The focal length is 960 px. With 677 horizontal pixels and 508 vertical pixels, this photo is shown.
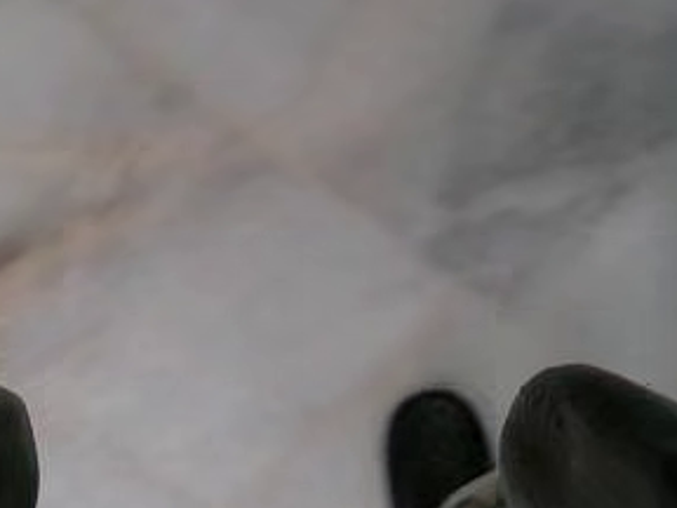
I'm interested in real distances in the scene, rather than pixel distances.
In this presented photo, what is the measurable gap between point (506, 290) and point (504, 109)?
0.387 feet

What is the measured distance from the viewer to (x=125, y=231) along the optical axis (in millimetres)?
643

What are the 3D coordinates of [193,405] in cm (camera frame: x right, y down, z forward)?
(-9.7, 10.3, 63.1)

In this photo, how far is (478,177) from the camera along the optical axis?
0.649 m

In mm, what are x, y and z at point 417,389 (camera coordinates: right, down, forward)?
(50, 90, 634)

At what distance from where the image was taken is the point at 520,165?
65.0 centimetres

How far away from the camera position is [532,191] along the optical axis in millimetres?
649

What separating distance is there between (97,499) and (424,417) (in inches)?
8.92

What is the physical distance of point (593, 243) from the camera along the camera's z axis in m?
0.647

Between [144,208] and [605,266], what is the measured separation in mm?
304

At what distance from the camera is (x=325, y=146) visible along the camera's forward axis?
0.649m

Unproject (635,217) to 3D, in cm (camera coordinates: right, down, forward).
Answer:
(18.8, -2.1, 65.0)

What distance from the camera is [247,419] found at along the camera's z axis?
0.630 m

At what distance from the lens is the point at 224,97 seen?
25.67 inches

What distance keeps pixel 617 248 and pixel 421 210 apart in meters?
0.126

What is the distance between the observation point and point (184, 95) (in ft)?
2.140

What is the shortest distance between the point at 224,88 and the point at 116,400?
22.4cm
